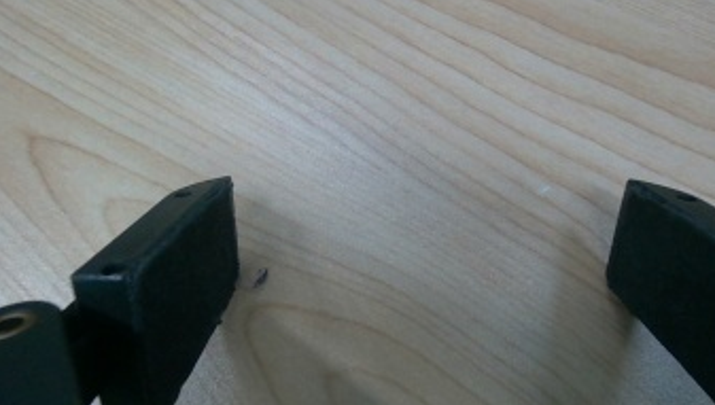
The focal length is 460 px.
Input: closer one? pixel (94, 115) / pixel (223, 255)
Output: Comparing how far pixel (94, 115) and pixel (223, 255) are from the camera, the nearer is pixel (223, 255).
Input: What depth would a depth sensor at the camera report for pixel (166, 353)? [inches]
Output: Seen from the camera, pixel (166, 353) lies at a depth of 2.7 inches.
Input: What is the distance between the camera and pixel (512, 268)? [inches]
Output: The distance between the camera and pixel (512, 268) comes out to 4.1 inches.
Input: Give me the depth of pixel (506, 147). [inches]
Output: By my estimate, pixel (506, 147) is 4.5 inches from the camera.
